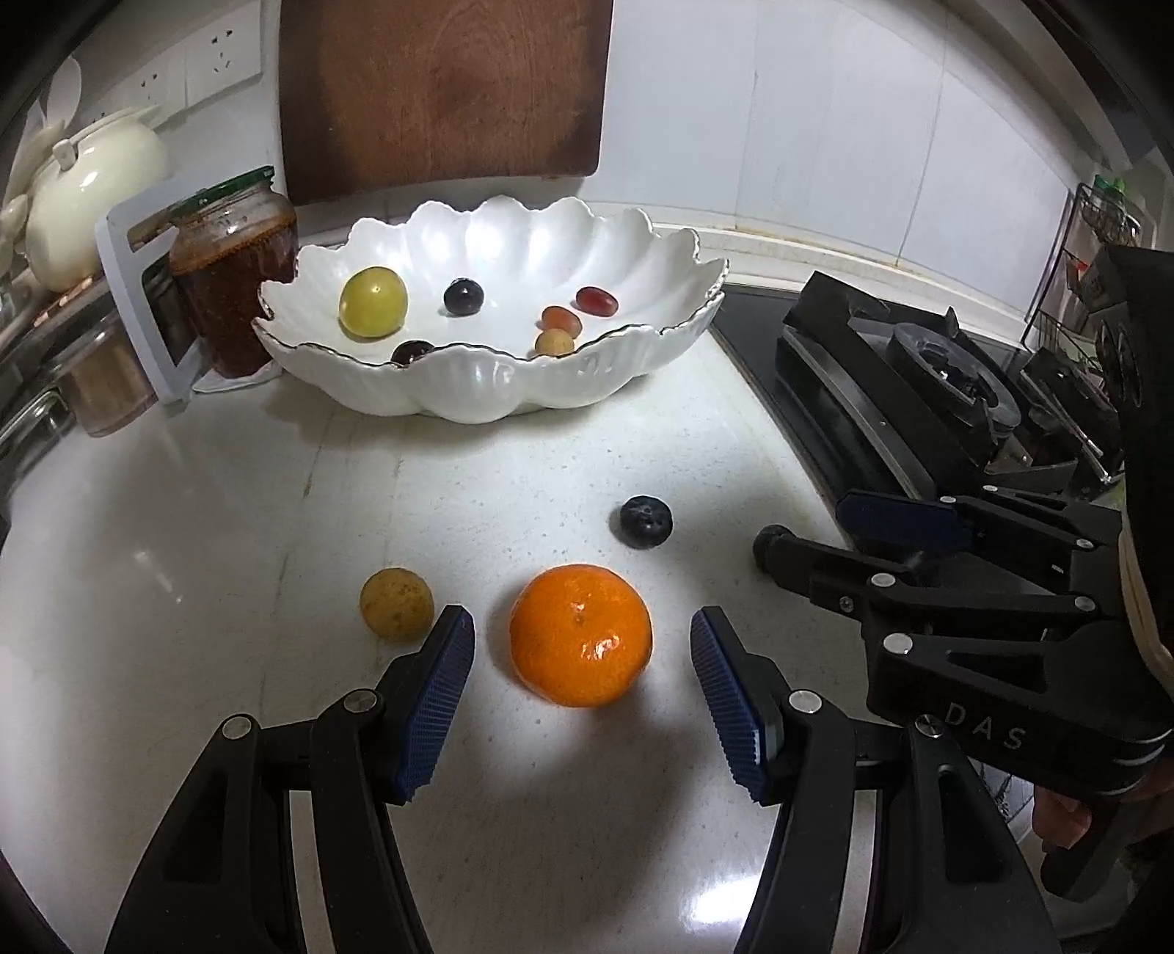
In terms of the image's left and right, which way does the orange mandarin go to reach the small yellow-brown fruit at (397, 604)?
left
I need the dark blueberry at the small yellow-brown fruit at (397, 604). Do I move it left or right in the picture?
left
Is the dark blueberry slimmer than 4.9 cm?
Yes
